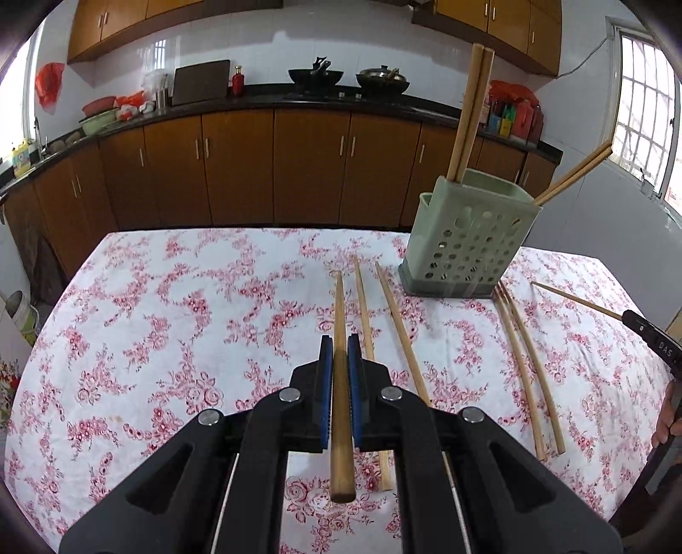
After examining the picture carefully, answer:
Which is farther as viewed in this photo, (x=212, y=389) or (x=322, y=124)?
(x=322, y=124)

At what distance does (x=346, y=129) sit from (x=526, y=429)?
4.372 ft

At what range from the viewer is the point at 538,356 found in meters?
0.239

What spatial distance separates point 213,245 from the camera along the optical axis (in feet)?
1.057

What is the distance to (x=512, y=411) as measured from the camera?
0.612ft

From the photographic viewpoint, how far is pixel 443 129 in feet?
3.887

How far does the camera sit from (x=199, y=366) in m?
0.197

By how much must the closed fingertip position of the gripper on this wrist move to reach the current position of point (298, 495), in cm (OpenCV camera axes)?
(-2.8, 11.4, 0.1)

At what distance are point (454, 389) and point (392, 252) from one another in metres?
0.202

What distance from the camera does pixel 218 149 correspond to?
113.4 centimetres

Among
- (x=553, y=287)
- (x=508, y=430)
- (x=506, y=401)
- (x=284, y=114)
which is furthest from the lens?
(x=284, y=114)

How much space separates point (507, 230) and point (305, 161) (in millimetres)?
1206

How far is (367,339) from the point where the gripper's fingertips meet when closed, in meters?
0.115

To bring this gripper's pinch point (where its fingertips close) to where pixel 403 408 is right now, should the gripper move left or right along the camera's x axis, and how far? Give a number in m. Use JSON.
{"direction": "right", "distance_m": 0.018}

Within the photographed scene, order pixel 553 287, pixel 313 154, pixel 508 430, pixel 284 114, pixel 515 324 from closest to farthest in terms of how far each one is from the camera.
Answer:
pixel 508 430
pixel 515 324
pixel 553 287
pixel 284 114
pixel 313 154

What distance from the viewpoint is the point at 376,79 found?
114.6cm

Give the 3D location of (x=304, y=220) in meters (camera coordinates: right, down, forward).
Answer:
(-0.204, -0.327, 1.495)

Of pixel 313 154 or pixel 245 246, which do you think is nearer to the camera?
pixel 245 246

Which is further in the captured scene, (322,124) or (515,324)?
(322,124)

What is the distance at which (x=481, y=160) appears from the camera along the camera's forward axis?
4.305 feet

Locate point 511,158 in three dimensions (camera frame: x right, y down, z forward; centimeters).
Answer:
(109.2, -75.5, 129.4)

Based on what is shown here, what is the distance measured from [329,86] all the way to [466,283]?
140.7 centimetres

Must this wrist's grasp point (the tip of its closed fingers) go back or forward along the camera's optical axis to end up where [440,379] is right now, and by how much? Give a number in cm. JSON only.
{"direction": "forward", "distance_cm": 8.5}

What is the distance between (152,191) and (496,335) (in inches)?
66.70

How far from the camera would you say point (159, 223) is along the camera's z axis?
52.90 inches

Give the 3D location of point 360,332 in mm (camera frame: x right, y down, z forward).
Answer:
(19, 53, 250)

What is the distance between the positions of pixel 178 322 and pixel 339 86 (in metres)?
1.793
